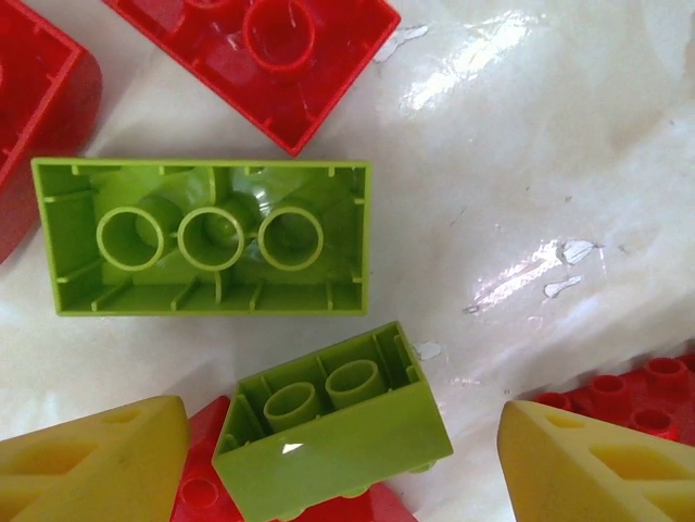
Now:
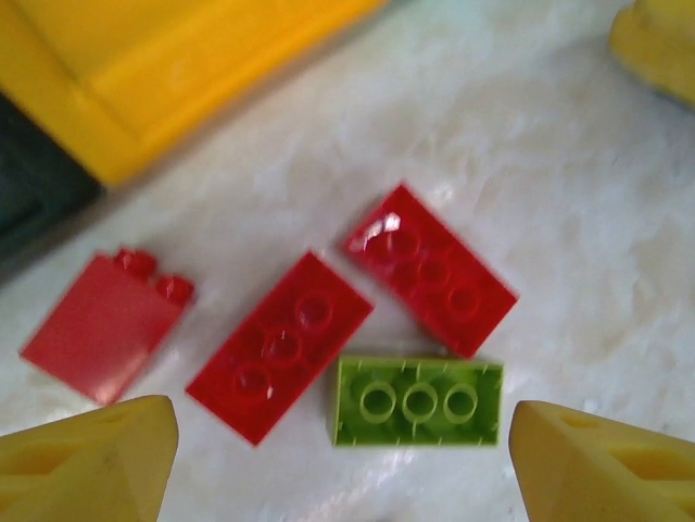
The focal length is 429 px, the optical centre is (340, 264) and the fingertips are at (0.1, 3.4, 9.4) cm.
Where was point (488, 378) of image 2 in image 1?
[344, 189]
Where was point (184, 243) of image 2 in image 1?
out of view
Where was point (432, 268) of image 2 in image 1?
out of view
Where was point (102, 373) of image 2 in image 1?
out of view
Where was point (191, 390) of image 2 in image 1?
out of view
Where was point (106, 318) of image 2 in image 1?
out of view
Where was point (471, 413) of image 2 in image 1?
[315, 255]
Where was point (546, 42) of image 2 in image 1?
out of view
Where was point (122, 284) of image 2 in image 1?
out of view
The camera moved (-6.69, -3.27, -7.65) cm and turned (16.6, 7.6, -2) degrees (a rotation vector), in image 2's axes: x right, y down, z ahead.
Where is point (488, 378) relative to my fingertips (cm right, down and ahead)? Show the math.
In image 1: (344, 189)
Lens distortion: small
Without the rotation = (344, 189) rotated by (-16.6, -7.6, 2) degrees = (287, 314)
Disparity in x = 287 - 488 = -201 px
Pixels from centre = 287 - 340 = -53 px
Depth = (focal length * move right - pixels from centre * move ahead) / disparity = (429 * (-6.69) - (-53) * (-7.65)) / (-201) = (-2870.01 - 405.45) / (-201) = -3275.46 / (-201) = 16.3 cm
Right of the camera = (x - centre x) * depth / focal length = (488 - 340) * 16.3 / 429 = 5.6 cm
Down from the camera = (y - centre y) * depth / focal length = (378 - 264) * 16.3 / 429 = 4.3 cm
From the fingertips = (right, down, depth) - fingertips = (5.6, 4.3, 16.3) - (0.1, 3.4, 9.4) = (5.5, 0.9, 6.9) cm
Between the fingers? no
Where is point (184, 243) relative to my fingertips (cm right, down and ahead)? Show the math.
In image 1: out of view, so can't triangulate
Depth by eye ≈ 16.3 cm
Right of the camera = (x - centre x) * depth / focal length = (184 - 340) * 16.3 / 429 = -5.9 cm
Down from the camera = (y - centre y) * depth / focal length = (243 - 264) * 16.3 / 429 = -0.8 cm
From the fingertips = (right, down, depth) - fingertips = (-5.9, -0.8, 16.3) - (0.1, 3.4, 9.4) = (-6.0, -4.2, 6.9) cm
Between the fingers? no
